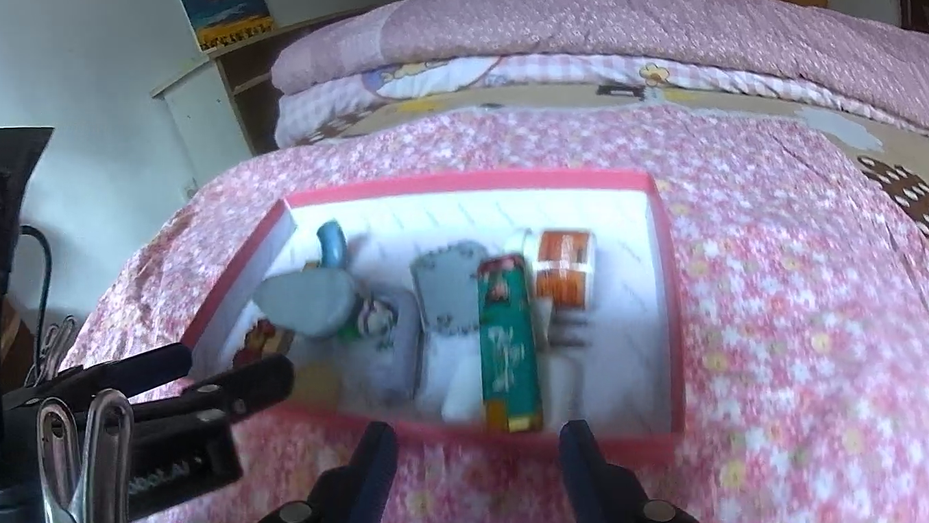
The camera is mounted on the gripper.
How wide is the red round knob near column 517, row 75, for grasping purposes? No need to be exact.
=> I don't see any red round knob in this image.
Set the gripper width for the green tube near column 508, row 342: how wide is it? No need to be exact.
=> The physical width of the green tube near column 508, row 342 comes out to 1 inch.
